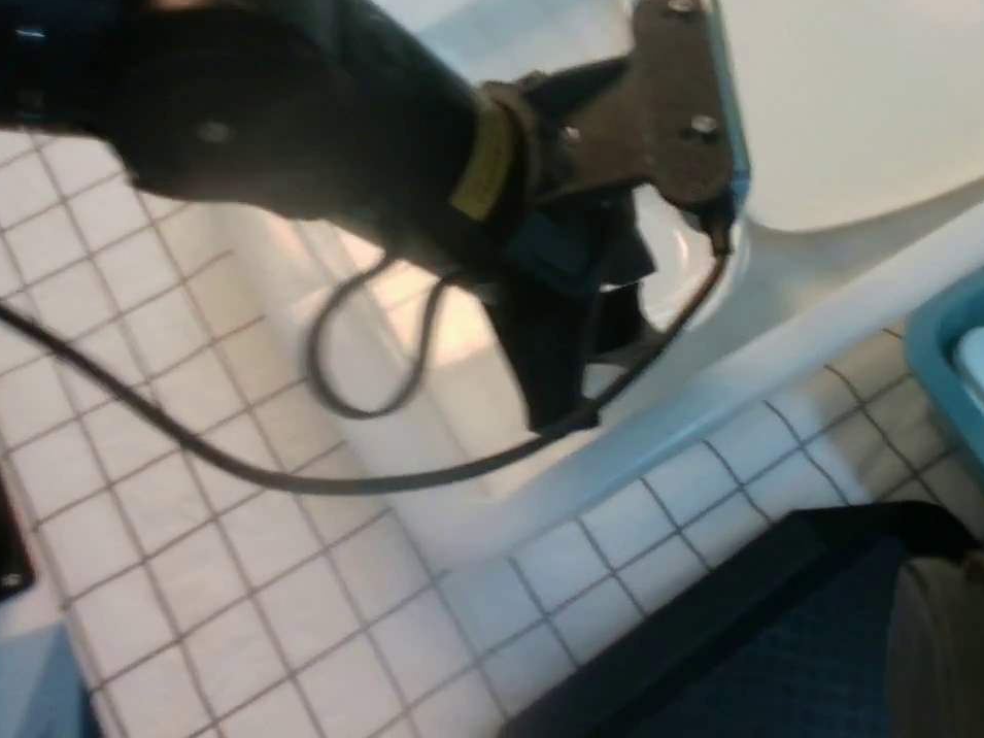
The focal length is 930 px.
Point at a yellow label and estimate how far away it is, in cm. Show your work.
Location: (479, 190)
Edge pixels: (470, 217), (502, 108)
Size in pixels = √((502 - 470)² + (217 - 108)²) = 114 px
Actual size ≈ 3.6 cm
Depth = focal length × actual size / size in pixels = 930 × 3.6 / 114 = 29.4 cm
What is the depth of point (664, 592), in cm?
46.8
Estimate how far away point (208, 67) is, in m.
0.21
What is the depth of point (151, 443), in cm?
50.8
